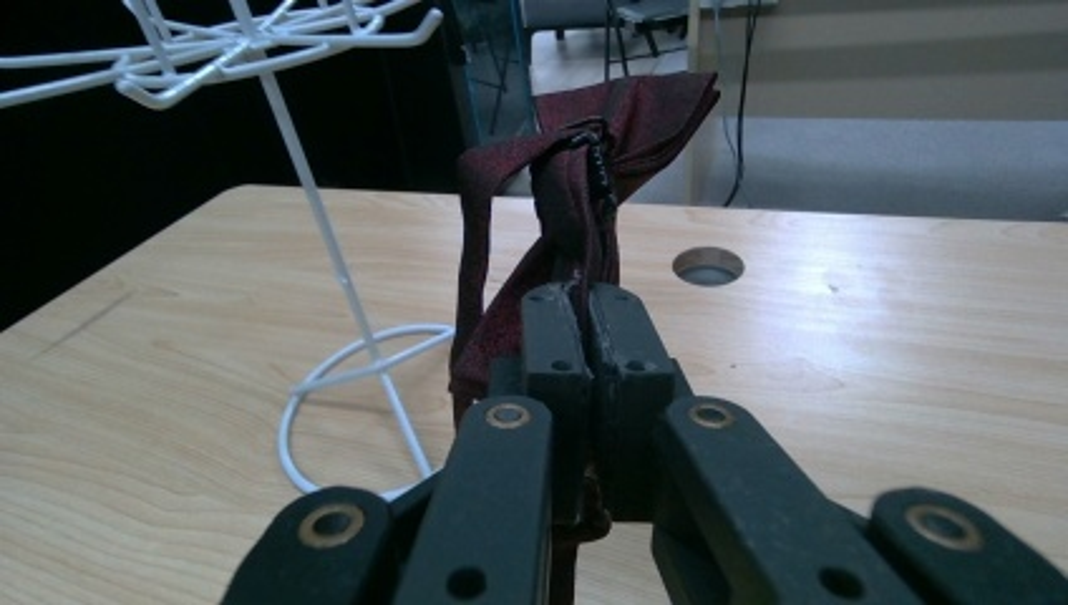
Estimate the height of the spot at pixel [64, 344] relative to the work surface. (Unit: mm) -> 0
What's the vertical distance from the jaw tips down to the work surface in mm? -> 162
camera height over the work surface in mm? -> 237
